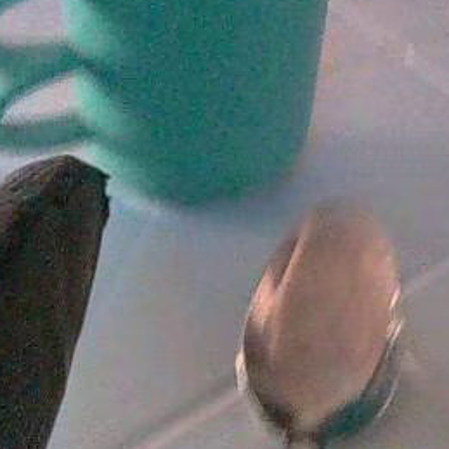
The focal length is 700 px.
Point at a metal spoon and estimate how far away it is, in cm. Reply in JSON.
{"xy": [318, 361], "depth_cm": 16.3}
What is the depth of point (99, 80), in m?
0.195
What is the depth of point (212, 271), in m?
0.204
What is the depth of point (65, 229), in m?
0.085
